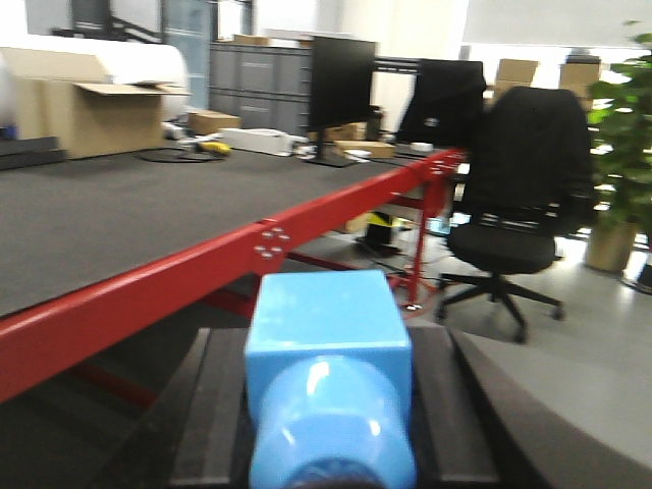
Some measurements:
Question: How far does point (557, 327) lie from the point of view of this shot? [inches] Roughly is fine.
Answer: Looks like 131 inches.

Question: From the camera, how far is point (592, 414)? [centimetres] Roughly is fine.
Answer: About 249 centimetres from the camera.

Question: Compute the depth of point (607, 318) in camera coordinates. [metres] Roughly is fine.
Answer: The depth is 3.52 metres.

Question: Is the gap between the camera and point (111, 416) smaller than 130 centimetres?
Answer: no

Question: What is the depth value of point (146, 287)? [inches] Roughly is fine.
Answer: About 33 inches from the camera.

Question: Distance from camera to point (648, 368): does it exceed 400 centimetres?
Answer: no

